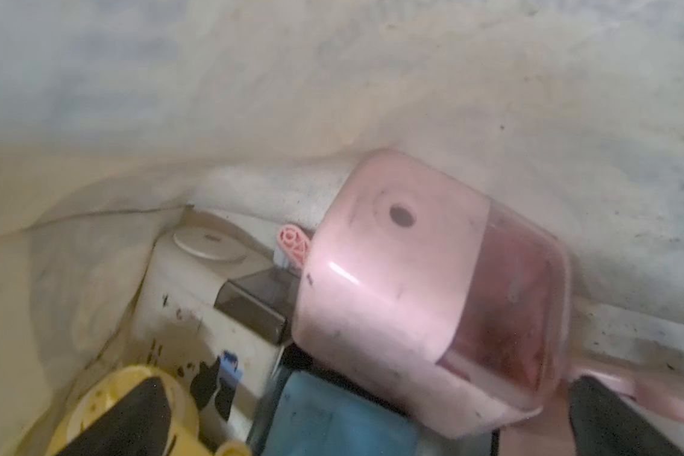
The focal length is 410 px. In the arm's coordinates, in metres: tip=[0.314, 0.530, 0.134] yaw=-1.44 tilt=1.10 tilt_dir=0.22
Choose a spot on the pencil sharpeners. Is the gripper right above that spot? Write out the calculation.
Pencil sharpeners: at (429, 304)
Going straight down, the gripper lands at: (392, 426)
Error right in the picture ≈ 0.015 m
Error up in the picture ≈ 0.022 m
Picture right, in the arm's axes = (cos(yaw), sin(yaw)) = (cos(-1.44), sin(-1.44)) = (0.130, -0.991)
Picture up, in the arm's axes = (-sin(yaw), cos(yaw)) = (0.991, 0.130)
Move = error right × picture right + error up × picture up = 0.015 × (0.130, -0.991) + 0.022 × (0.991, 0.130) = (0.024, -0.012) m
New position = tip + move = (0.314, 0.530) + (0.024, -0.012) = (0.338, 0.518) m
Length of the move = √(0.024² + (-0.012)²) = 0.027 m
Lined up (within 0.02 m)? 0.027 ≥ 0.02, so no
